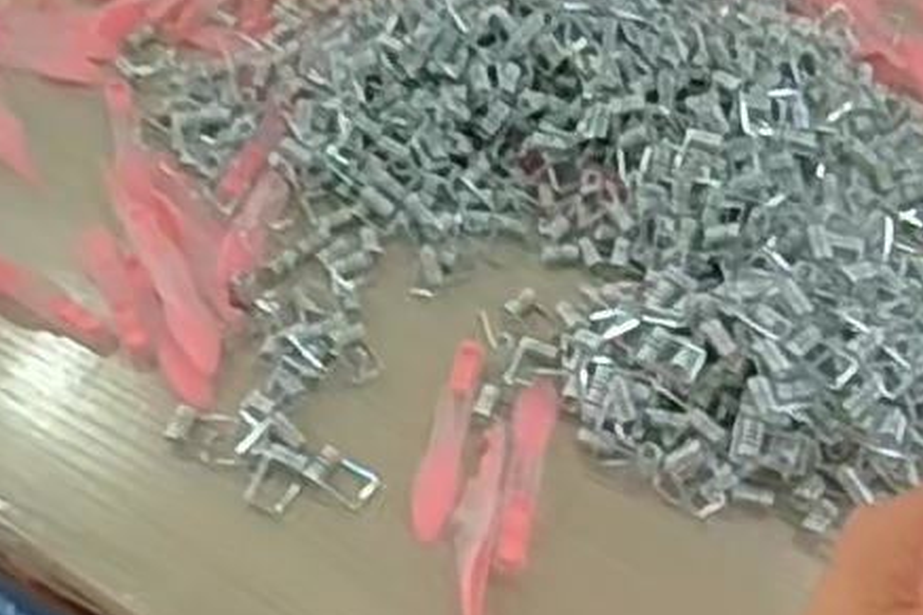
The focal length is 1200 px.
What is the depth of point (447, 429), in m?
0.41
